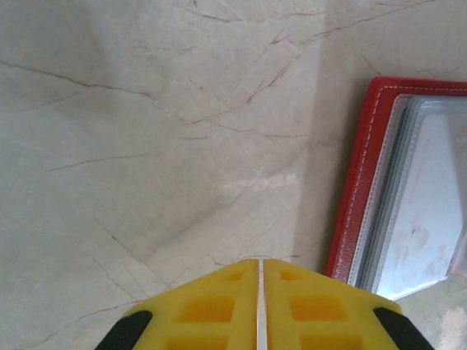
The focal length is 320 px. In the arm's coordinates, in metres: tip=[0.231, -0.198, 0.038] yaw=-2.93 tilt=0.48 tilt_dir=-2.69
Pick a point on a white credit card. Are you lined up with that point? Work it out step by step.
White credit card: at (455, 135)
Spot straight below the gripper: (231, 236)
Error right in the picture: about 0.089 m
Error up in the picture: about 0.027 m
Picture right, in the arm's axes = (cos(yaw), sin(yaw)) = (cos(-2.93), sin(-2.93)) = (-0.978, -0.210)
Picture up, in the arm's axes = (-sin(yaw), cos(yaw)) = (0.210, -0.978)
Move = error right * picture right + error up * picture up = 0.089 * (-0.978, -0.210) + 0.027 * (0.210, -0.978) = (-0.081, -0.045) m
Goal = tip + move = (0.231, -0.198) + (-0.081, -0.045) = (0.150, -0.243) m
Length of the move = sqrt((-0.081)^2 + (-0.045)^2) = 0.093 m
Lined up (within 0.02 m)? 0.093 >= 0.02, so no
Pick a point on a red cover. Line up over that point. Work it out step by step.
Red cover: at (385, 88)
Spot straight below the gripper: (231, 236)
Error right in the picture: about 0.051 m
Error up in the picture: about 0.048 m
Picture right, in the arm's axes = (cos(yaw), sin(yaw)) = (cos(-2.93), sin(-2.93)) = (-0.978, -0.210)
Picture up, in the arm's axes = (-sin(yaw), cos(yaw)) = (0.210, -0.978)
Move = error right * picture right + error up * picture up = 0.051 * (-0.978, -0.210) + 0.048 * (0.210, -0.978) = (-0.040, -0.058) m
Goal = tip + move = (0.231, -0.198) + (-0.040, -0.058) = (0.191, -0.256) m
Length of the move = sqrt((-0.040)^2 + (-0.058)^2) = 0.070 m
Lined up already (within 0.02 m)? 0.070 >= 0.02, so no
